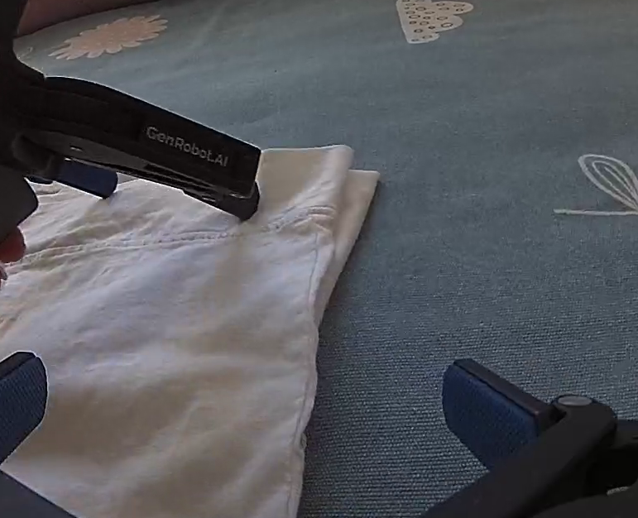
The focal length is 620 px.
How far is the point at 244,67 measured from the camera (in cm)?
48.8

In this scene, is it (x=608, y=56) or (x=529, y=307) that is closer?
(x=529, y=307)

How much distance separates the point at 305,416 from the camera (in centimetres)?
19.2

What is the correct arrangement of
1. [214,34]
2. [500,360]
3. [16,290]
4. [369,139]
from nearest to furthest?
[500,360] < [16,290] < [369,139] < [214,34]

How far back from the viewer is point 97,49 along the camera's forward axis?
2.108 feet

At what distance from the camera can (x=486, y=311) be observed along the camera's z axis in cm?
23.0

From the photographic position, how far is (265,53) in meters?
0.509

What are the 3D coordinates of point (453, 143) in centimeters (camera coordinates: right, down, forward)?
(7.6, -6.3, 33.4)

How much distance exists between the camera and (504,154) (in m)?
0.316

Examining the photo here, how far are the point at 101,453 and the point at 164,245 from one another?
11.8 cm

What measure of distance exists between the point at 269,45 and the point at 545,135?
28.7 centimetres

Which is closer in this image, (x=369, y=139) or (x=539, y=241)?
(x=539, y=241)

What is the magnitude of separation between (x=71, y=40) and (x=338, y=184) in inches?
22.62

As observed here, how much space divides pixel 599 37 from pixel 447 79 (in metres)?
0.144

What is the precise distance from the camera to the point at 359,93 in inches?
15.89

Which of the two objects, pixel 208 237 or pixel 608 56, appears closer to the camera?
pixel 208 237

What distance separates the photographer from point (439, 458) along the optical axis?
183 mm

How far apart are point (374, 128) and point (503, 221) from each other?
120 mm

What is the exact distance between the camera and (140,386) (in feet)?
0.694

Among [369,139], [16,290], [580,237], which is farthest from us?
[369,139]

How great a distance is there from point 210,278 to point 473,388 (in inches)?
6.30

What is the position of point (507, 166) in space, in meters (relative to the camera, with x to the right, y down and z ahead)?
(0.098, -0.046, 0.307)

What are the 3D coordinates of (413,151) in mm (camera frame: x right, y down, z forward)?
(52, -59, 334)
